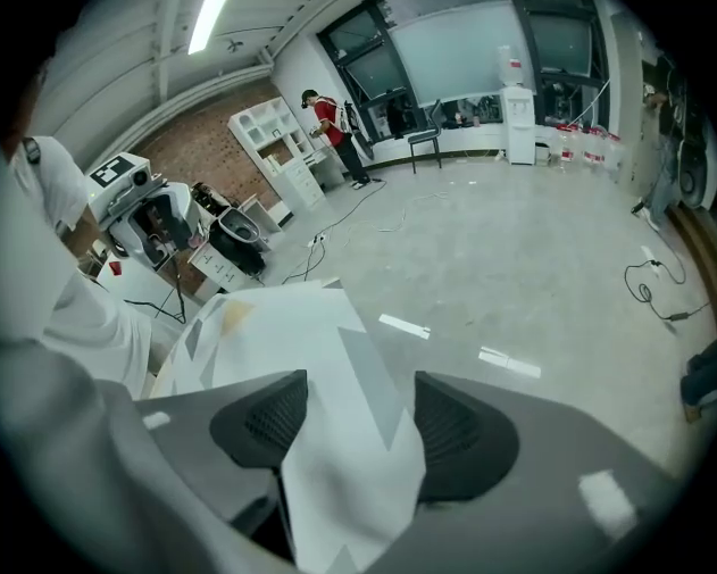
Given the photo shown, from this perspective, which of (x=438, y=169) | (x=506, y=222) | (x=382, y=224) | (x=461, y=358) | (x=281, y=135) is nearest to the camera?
(x=461, y=358)

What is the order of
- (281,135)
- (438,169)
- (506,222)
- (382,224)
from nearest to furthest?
1. (506,222)
2. (382,224)
3. (438,169)
4. (281,135)

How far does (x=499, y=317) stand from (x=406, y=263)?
65.1 cm

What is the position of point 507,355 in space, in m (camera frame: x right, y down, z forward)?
(0.642, 0.292, 0.575)

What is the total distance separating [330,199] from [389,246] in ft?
5.89

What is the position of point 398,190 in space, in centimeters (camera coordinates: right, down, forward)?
(46.7, -113.8, 184.5)

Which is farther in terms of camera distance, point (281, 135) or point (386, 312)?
point (281, 135)

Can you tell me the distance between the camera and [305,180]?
2.35 m

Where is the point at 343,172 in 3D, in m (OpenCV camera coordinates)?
(-0.279, -2.184, 2.915)

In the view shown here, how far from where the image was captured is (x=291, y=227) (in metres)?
2.53

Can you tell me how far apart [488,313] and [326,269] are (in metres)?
1.21

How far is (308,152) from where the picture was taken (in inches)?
103.03

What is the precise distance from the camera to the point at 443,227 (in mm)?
1184

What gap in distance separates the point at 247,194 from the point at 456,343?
3249mm

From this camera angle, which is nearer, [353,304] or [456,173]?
[353,304]

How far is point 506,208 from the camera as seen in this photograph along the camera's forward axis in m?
1.03

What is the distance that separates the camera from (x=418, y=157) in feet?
7.11

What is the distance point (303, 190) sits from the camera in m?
2.39

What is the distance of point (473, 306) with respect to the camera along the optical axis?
0.77 m

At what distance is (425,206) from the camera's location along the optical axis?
1.44 meters

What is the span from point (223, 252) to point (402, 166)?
2759 millimetres

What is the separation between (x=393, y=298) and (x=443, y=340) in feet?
1.23

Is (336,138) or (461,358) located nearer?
(461,358)
